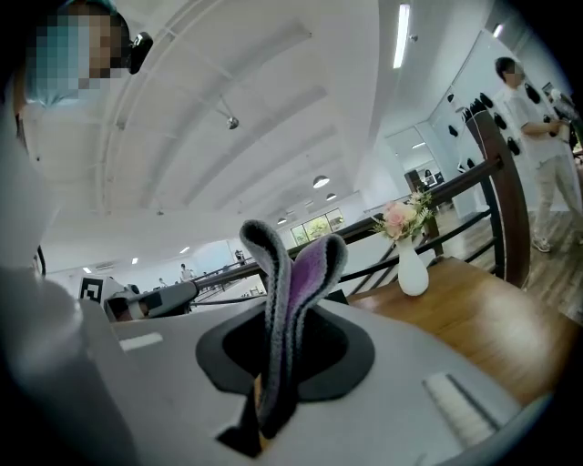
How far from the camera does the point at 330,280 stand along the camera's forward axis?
0.083 meters

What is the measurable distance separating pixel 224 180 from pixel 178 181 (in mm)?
1576

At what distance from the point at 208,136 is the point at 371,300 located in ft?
13.470

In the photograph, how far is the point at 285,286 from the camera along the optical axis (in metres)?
0.082

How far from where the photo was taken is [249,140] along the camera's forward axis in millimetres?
3393

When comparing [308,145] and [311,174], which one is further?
[311,174]

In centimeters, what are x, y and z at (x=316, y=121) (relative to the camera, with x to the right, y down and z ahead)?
(77.5, -318.1, 337.6)

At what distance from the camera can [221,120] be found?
96.03 inches

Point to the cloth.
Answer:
(294, 283)

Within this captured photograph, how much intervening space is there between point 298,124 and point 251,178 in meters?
2.616

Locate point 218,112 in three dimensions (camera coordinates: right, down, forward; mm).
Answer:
(-1510, -2507, 2198)

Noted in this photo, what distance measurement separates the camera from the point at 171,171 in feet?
9.851

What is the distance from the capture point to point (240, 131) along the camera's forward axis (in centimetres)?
298.2

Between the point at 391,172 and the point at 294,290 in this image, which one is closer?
the point at 294,290

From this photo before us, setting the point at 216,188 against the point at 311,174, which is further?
the point at 311,174

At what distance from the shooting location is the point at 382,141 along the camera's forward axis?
269.3 cm

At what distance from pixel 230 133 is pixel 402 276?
13.380 ft

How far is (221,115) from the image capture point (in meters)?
2.296
